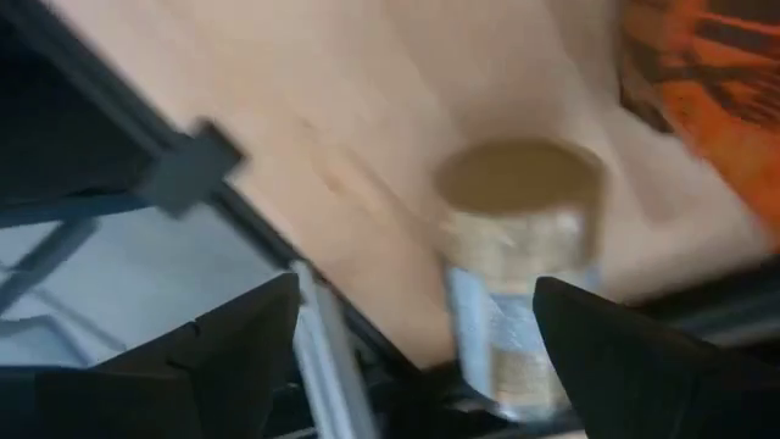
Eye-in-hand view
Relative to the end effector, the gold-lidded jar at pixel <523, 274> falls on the right.
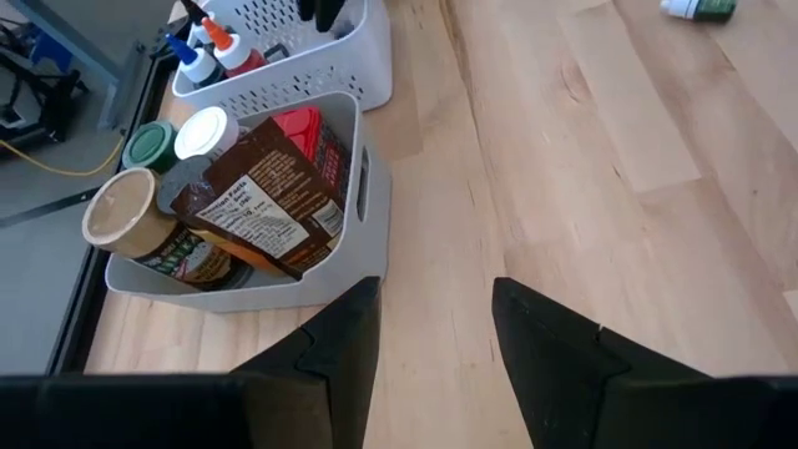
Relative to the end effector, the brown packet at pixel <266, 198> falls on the left.
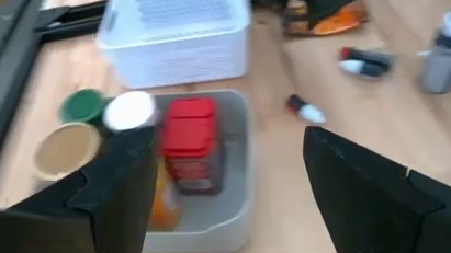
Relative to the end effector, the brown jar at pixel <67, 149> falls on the left.
